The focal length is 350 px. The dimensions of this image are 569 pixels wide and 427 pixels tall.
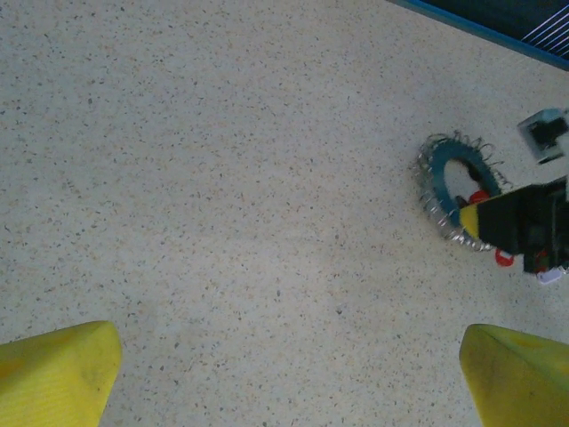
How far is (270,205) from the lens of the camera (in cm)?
33.3

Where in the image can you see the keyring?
(437, 171)

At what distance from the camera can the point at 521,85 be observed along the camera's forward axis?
0.562 meters

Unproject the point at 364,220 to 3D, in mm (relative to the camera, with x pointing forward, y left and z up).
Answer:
(371, -86, -8)

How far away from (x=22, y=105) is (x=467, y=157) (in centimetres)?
47.6

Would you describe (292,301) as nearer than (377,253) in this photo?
Yes

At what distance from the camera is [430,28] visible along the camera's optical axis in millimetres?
509

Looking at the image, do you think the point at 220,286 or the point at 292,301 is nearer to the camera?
the point at 220,286

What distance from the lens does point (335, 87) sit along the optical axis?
40.4 centimetres

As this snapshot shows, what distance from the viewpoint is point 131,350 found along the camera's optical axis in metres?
0.257

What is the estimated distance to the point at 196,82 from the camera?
33.7cm

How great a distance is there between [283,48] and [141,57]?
154 mm

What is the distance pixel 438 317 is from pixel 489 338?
32.7 cm

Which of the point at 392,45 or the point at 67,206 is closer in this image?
the point at 67,206

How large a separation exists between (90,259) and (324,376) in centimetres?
22.0

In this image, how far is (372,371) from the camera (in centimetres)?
32.7

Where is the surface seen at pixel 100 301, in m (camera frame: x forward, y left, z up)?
(0.258, 0.139, -0.066)

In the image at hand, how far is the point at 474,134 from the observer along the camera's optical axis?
0.480 metres
